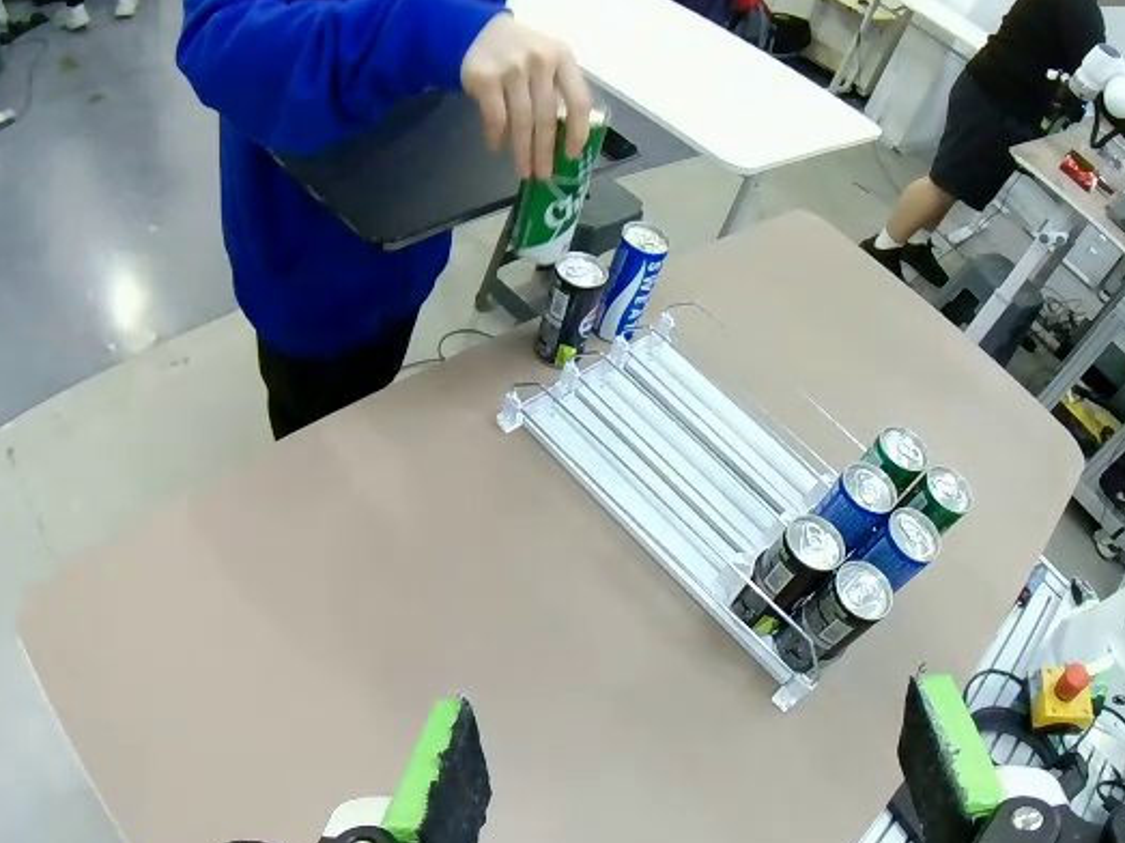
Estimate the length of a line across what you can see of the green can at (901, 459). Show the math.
Physical size ≈ 5.2 cm
Opposite edges: (878, 436), (919, 477)
Size in pixels = √((919 - 878)² + (477 - 436)²) = 58 px
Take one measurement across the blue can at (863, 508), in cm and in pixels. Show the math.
Physical size ≈ 5.0 cm
Opposite edges: (834, 486), (882, 522)
Size in pixels = √((882 - 834)² + (522 - 486)²) = 60 px
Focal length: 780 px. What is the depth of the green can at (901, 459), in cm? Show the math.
Depth = focal length · physical size / size in pixels = 780 · 5.2 / 58 = 69.9 cm
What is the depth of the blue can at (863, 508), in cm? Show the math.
Depth = focal length · physical size / size in pixels = 780 · 5.0 / 60 = 65.0 cm
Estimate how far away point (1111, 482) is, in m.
2.294
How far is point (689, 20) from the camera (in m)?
1.626
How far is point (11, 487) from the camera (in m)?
1.368
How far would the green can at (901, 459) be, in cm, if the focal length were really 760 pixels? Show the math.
Depth = focal length · physical size / size in pixels = 760 · 5.2 / 58 = 68.1 cm
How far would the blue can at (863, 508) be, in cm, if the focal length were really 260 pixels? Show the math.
Depth = focal length · physical size / size in pixels = 260 · 5.0 / 60 = 21.7 cm
